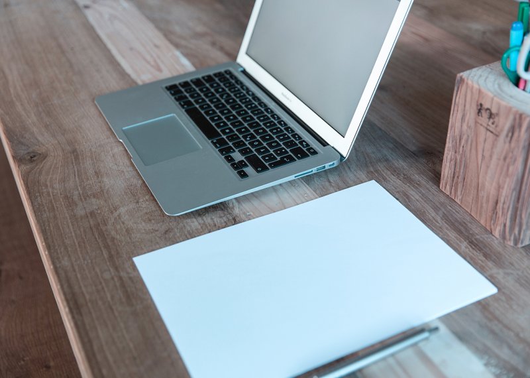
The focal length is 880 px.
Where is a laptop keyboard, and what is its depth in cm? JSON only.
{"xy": [240, 124], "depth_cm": 130.2}
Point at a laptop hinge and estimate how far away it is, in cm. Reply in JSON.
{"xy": [286, 109], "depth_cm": 132.9}
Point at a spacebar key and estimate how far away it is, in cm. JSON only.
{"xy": [203, 123], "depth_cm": 131.6}
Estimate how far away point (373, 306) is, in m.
1.04
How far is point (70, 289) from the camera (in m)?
1.07
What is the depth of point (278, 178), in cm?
119.6
